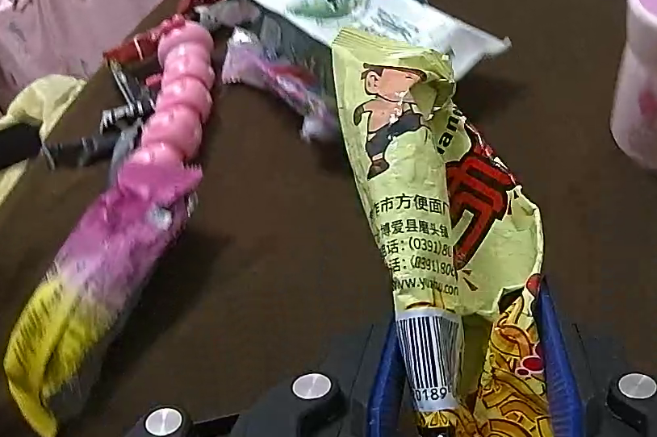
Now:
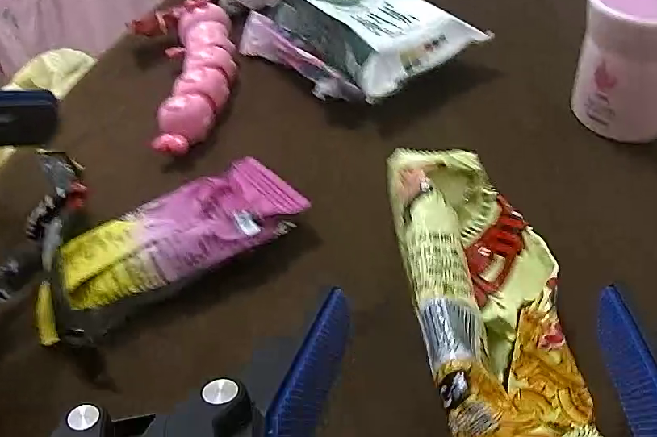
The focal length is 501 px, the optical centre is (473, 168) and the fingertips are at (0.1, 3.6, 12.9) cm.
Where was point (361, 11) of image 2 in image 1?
[351, 23]
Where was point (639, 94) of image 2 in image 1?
out of view
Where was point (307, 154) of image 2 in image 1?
[298, 207]
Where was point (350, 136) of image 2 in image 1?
[346, 184]
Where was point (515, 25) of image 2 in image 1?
[535, 23]
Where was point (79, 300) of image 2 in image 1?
[55, 370]
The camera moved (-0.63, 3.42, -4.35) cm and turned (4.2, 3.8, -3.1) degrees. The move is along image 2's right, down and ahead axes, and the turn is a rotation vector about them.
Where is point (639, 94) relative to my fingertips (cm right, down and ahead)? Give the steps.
Same point in image 1: out of view, so can't triangulate
Estimated depth ≈ 22.3 cm
Right of the camera ≈ 7.8 cm
Down from the camera ≈ -3.5 cm
From the fingertips = (right, down, depth) - fingertips = (7.8, -3.5, 22.3) - (0.1, 3.6, 12.9) = (7.7, -7.1, 9.4) cm
Would closing now pinch that exact spot? no
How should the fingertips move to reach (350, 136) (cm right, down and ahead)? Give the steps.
Same point in image 1: (346, 184)
Lens distortion: small
With the camera's turn undone = (346, 184) rotated by (-4.2, -3.8, 3.1) degrees = (308, 214)
Shift in y = 214 - 136 = 78 px
Pixels from centre = 214 - 168 = 46 px
Depth = (focal length * move down - pixels from centre * move ahead) / shift = (501 * 3.42 - 46 * (-4.35)) / 78 = (1713.42 - (-200.1)) / 78 = 1913.52 / 78 = 24.5 cm
Right of the camera ≈ -6.2 cm
Down from the camera ≈ -1.6 cm
From the fingertips = (right, down, depth) - fingertips = (-6.2, -1.6, 24.5) - (0.1, 3.6, 12.9) = (-6.3, -5.2, 11.6) cm
Would closing now pinch that exact spot? no
